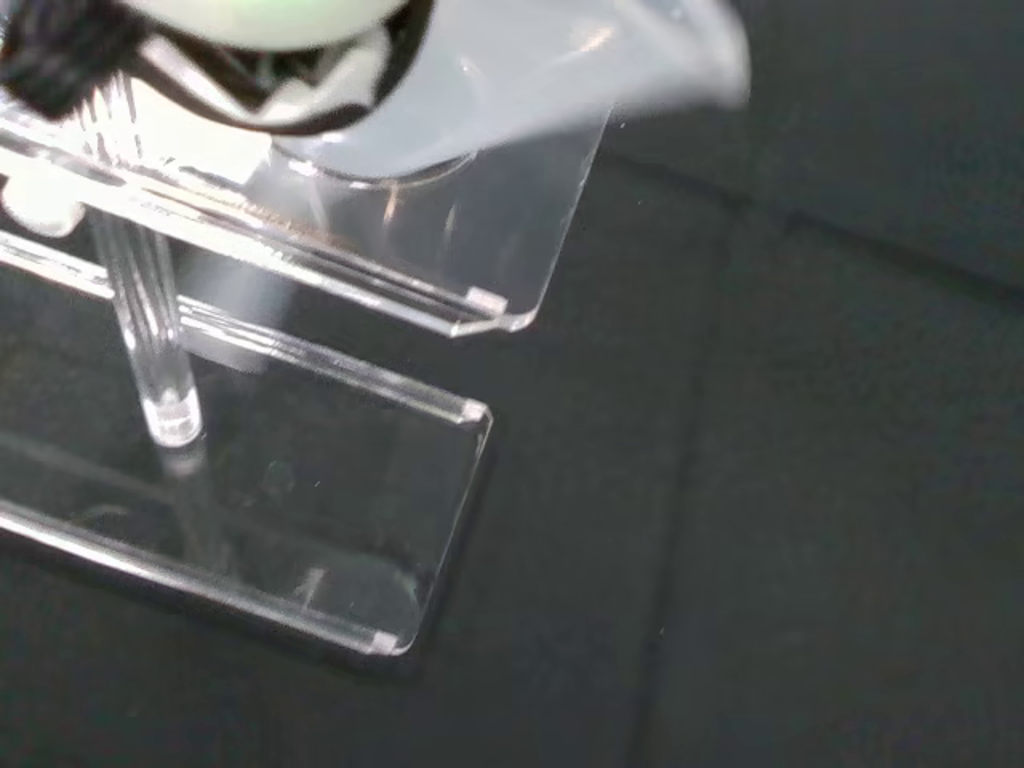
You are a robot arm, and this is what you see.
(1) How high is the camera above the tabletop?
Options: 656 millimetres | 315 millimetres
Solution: 315 millimetres
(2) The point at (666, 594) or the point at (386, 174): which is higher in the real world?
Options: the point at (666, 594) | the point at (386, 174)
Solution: the point at (386, 174)
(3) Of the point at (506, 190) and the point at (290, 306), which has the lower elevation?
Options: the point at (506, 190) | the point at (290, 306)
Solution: the point at (290, 306)
